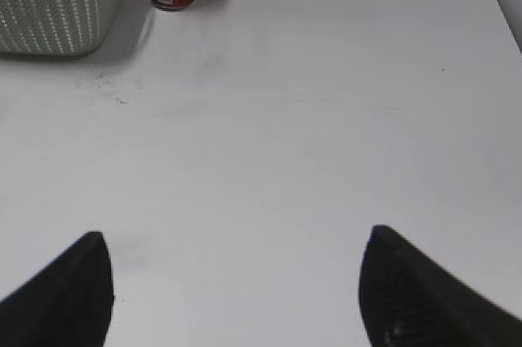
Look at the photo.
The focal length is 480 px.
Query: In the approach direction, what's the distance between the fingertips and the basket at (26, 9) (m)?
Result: About 0.352 metres.
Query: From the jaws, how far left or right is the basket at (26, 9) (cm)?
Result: Estimate: 18.0 centimetres to the left.
